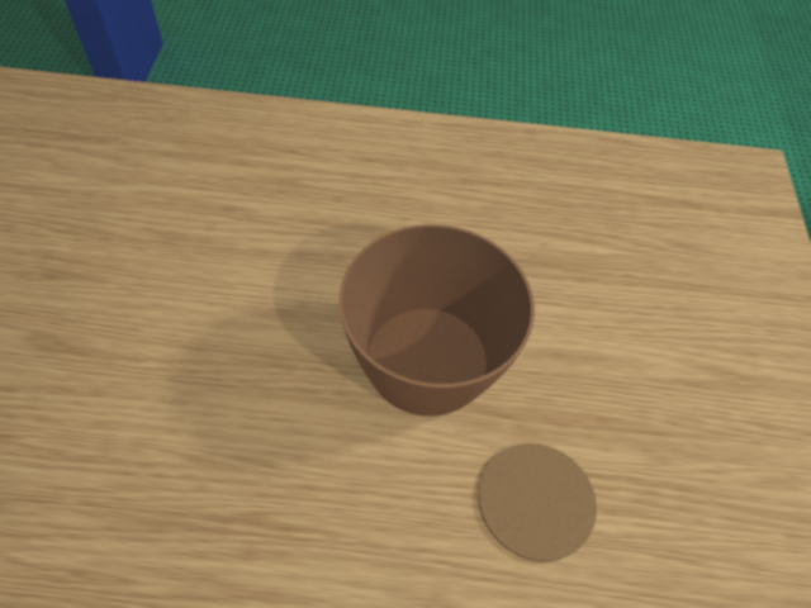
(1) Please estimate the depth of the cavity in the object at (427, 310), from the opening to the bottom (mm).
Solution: 90
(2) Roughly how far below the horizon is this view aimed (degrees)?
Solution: 56
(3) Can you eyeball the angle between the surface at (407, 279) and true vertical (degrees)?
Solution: 14
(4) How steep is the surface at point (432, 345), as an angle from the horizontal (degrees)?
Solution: 0
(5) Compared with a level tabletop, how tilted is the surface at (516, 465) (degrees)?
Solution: 0
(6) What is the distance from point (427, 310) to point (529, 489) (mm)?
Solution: 176
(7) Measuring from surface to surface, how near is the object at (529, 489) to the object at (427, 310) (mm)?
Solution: 45
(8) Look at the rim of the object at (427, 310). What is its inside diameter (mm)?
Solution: 138
